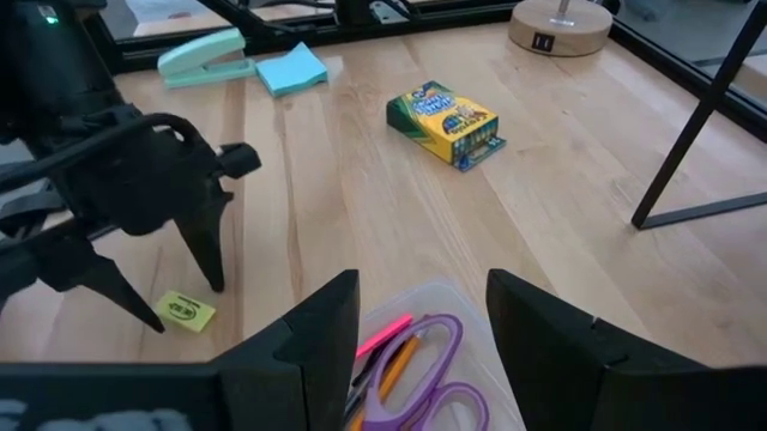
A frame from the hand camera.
- If the end effector should aim straight at the box near x=448, y=123, what in-plane move is needed?
- 52 mm right and 7 mm up to line up with the box near x=448, y=123.
- Move the end effector until it points at the orange pencil — how far in each direction, sideways and vertical?
- 4 mm left and 122 mm down to line up with the orange pencil.
- how far is the hand from the pink pen at the finger tips
- Close to 158 mm.
- After a 200 mm push forward along its pointing axis, is the end effector still shy of the orange pencil?
- No
- Estimate how far from the lens the box near x=448, y=123 is.
- Around 392 mm.
